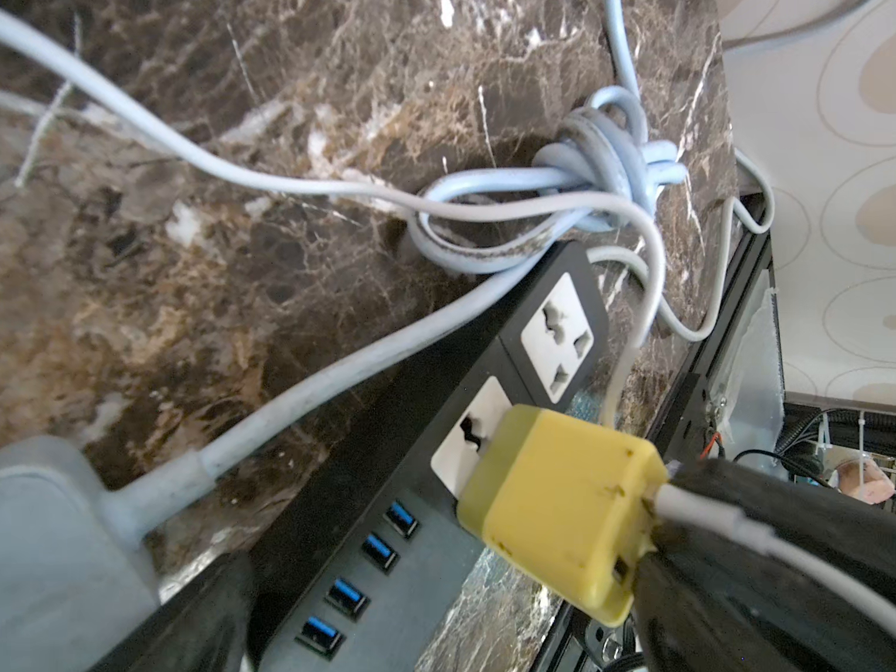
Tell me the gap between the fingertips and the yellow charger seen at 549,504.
~34 millimetres
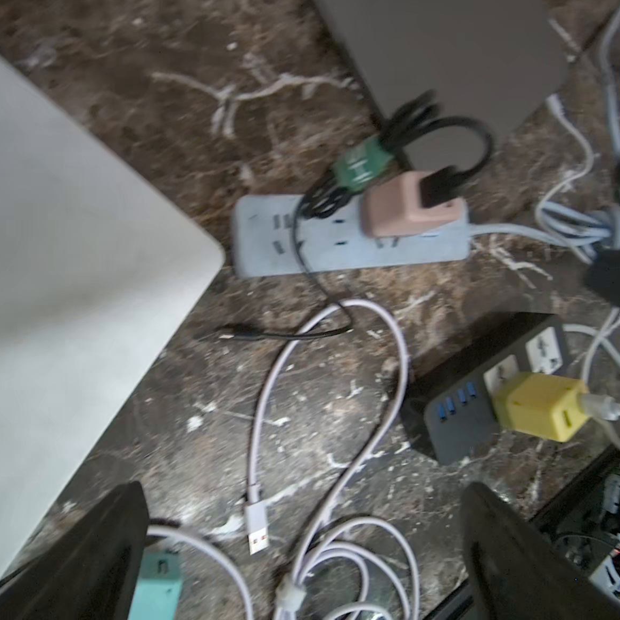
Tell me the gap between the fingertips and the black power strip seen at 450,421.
~195 millimetres
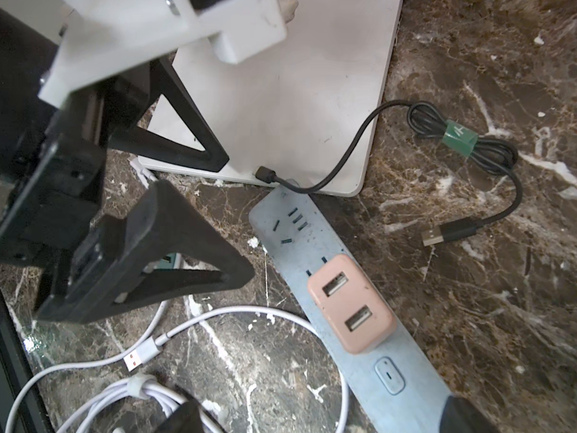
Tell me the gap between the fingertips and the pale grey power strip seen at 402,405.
~91 millimetres
